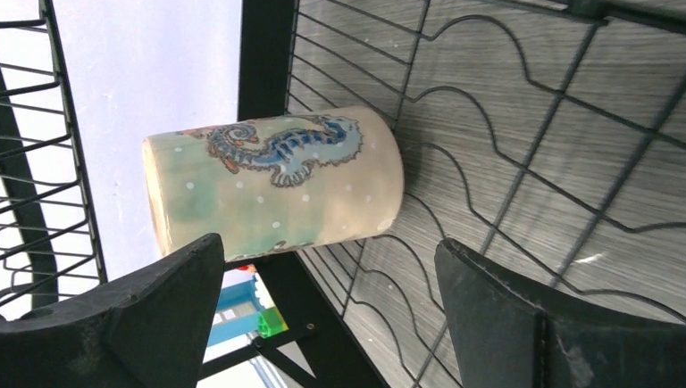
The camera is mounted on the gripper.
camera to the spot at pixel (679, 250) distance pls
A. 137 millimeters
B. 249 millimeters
A.
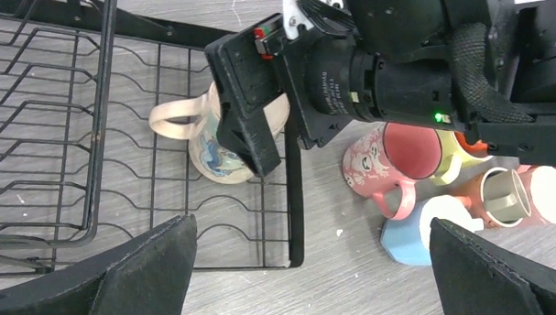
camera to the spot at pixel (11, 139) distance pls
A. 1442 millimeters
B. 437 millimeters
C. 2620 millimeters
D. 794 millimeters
B.
